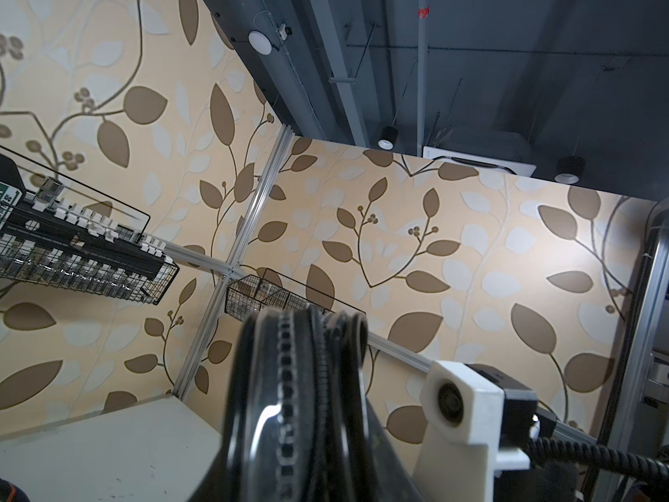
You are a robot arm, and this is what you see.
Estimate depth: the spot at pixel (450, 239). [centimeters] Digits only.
80.1
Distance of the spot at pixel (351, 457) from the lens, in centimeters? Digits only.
6.5
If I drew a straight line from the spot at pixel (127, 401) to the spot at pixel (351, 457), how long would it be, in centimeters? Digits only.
94.0
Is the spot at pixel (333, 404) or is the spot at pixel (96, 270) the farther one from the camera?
spot at pixel (96, 270)
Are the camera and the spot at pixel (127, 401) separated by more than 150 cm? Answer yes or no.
no
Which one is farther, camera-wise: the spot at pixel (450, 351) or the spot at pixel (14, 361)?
spot at pixel (450, 351)
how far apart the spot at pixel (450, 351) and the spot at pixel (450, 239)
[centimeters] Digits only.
27.4
